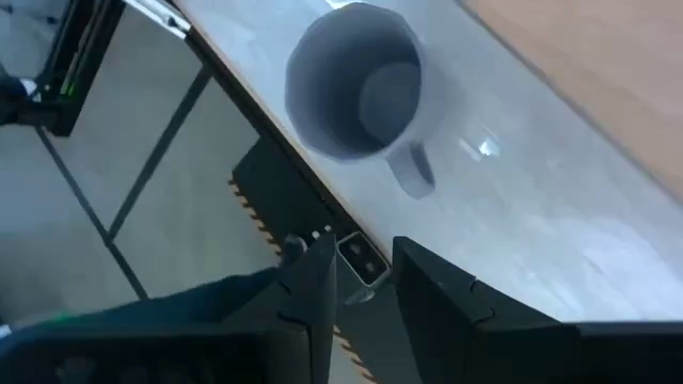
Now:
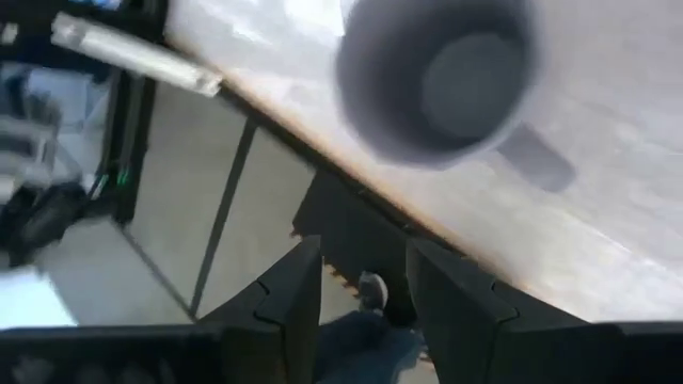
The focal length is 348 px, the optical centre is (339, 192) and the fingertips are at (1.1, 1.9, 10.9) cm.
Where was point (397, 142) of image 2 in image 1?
[327, 139]
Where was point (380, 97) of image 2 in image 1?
[321, 101]
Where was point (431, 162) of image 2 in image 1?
[349, 158]
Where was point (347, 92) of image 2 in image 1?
[295, 94]
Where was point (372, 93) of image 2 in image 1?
[315, 97]
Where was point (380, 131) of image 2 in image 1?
[315, 129]
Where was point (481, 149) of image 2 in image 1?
[381, 154]
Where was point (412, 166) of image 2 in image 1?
[334, 159]
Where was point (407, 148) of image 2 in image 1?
[333, 145]
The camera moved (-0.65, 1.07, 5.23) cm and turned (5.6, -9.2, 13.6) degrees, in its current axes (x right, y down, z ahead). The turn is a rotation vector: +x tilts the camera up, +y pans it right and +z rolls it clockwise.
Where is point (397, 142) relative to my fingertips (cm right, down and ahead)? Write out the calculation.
In image 1: (327, 139)
Lens distortion: small
Corrected for the turn = (327, 139) rotated by (-5.6, 9.2, -13.6) degrees = (374, 171)
Parallax in y = 171 − 142 = 29 px
Pixels from centre = 171 − 192 = -21 px
Depth = (focal length × move down − pixels from centre × move ahead) / parallax = (348 × 1.07 − (-21) × 5.23) / 29 = (372.36 − (-109.83)) / 29 = 482.19 / 29 = 16.6 cm
Right of the camera = (x − centre x) × depth / focal length = (397 − 339) × 16.6 / 348 = 2.8 cm
Down from the camera = (y − centre y) × depth / focal length = (142 − 192) × 16.6 / 348 = -2.4 cm
From the fingertips = (right, down, depth) − fingertips = (2.8, -2.4, 16.6) − (1.1, 1.9, 10.9) = (1.7, -4.3, 5.7) cm
If I closed now, would that point be between the fingertips? no
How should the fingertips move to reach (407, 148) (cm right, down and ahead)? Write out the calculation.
In image 1: (333, 145)
Lens distortion: small
Corrected for the turn = (333, 145) rotated by (-5.6, 9.2, -13.6) degrees = (382, 175)
Parallax in y = 175 − 148 = 27 px
Pixels from centre = 175 − 192 = -17 px
Depth = (focal length × move down − pixels from centre × move ahead) / parallax = (348 × 1.07 − (-17) × 5.23) / 27 = (372.36 − (-88.91)) / 27 = 461.27 / 27 = 17.1 cm
Right of the camera = (x − centre x) × depth / focal length = (407 − 339) × 17.1 / 348 = 3.3 cm
Down from the camera = (y − centre y) × depth / focal length = (148 − 192) × 17.1 / 348 = -2.2 cm
From the fingertips = (right, down, depth) − fingertips = (3.3, -2.2, 17.1) − (1.1, 1.9, 10.9) = (2.2, -4.1, 6.2) cm
If I closed now, would that point be between the fingertips? no
